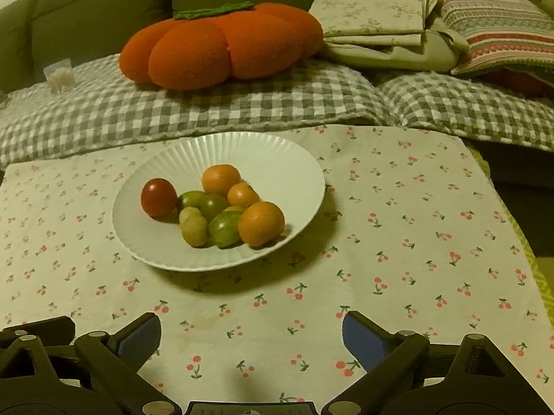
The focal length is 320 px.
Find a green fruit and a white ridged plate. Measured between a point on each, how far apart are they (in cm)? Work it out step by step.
Green fruit: pixel (224, 234), depth ≈ 25.8 cm
White ridged plate: pixel (284, 173), depth ≈ 32.8 cm
Offset in the image plane ≈ 8.6 cm
Depth offset = 32.8 - 25.8 = 7.0 cm
Straight-line distance = √(offset in the image plane² + depth offset²) = √(8.6² + 7.0²) = 11.1 cm
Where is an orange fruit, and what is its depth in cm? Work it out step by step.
Pixel: (262, 221)
Edges: (239, 234), (282, 211)
Size in pixels = √((282 - 239)² + (234 - 211)²) = 49 px
Actual size ≈ 3.6 cm
Distance from the camera = focal length × actual size / size in pixels = 320 × 3.6 / 49 = 23.5 cm
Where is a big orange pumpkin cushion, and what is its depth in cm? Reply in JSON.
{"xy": [193, 50], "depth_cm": 38.8}
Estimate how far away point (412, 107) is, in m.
0.41
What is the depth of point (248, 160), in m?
0.36
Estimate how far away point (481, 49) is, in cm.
38.5
